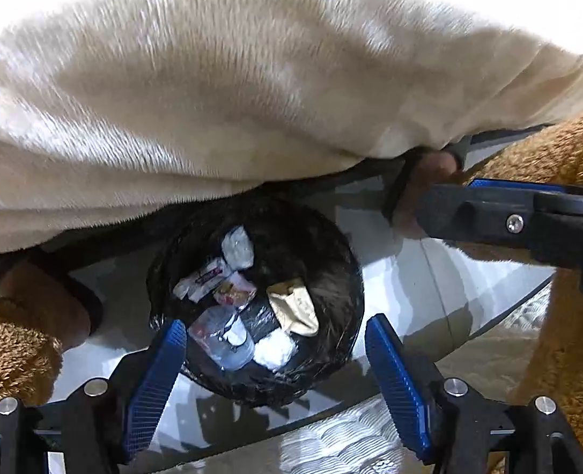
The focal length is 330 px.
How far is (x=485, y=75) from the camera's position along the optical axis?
0.167 m

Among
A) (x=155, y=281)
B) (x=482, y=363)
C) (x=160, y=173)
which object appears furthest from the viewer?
(x=482, y=363)

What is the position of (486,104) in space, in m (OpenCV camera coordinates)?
(0.156, -0.105, 0.216)

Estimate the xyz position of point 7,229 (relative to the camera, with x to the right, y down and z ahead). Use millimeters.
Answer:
(-141, -4, 121)

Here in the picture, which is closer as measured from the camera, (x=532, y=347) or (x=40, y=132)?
(x=40, y=132)

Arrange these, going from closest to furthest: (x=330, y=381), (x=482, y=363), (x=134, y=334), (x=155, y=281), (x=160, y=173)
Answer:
(x=160, y=173) < (x=155, y=281) < (x=482, y=363) < (x=134, y=334) < (x=330, y=381)

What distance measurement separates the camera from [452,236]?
98 millimetres

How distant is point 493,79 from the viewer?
175mm

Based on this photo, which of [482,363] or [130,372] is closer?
[130,372]

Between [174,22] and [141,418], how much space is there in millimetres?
109

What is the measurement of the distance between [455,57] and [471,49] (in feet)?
0.037

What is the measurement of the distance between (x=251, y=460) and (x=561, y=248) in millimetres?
349

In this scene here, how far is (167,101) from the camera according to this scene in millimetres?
104

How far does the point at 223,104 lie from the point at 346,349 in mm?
311

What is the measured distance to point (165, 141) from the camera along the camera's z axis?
0.400 feet

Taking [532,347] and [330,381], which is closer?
[532,347]

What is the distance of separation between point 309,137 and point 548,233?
0.421ft

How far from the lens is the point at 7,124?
0.071 metres

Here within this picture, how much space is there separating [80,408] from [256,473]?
11.13 inches

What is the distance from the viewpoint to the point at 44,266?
334 mm

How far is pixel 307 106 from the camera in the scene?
0.460ft

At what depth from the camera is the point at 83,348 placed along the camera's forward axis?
40.9 centimetres

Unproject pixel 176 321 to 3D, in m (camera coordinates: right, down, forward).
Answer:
(-0.041, 0.030, 0.110)
